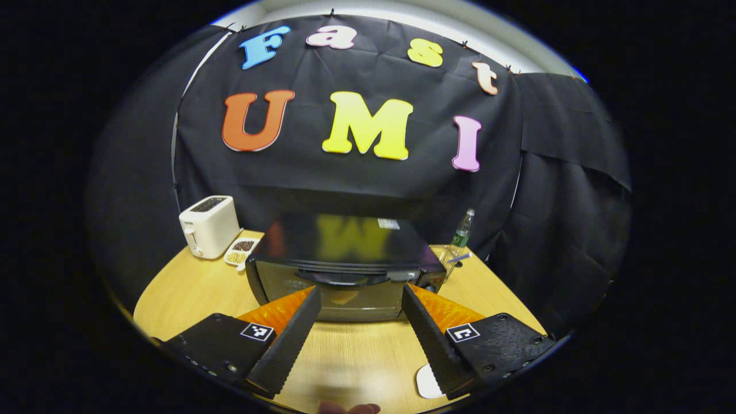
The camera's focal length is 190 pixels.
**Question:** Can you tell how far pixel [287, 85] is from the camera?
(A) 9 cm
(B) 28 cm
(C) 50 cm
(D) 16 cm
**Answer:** C

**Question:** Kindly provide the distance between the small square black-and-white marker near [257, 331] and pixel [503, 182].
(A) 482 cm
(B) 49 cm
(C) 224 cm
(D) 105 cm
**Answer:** D

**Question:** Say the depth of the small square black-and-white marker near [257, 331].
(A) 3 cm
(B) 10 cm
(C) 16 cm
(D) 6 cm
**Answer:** D

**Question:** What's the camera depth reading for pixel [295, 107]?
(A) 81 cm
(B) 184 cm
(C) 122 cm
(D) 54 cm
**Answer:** D

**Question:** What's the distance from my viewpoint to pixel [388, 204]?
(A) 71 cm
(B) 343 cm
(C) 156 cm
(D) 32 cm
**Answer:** A

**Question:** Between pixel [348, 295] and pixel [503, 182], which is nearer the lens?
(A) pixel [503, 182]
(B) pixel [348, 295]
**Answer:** B

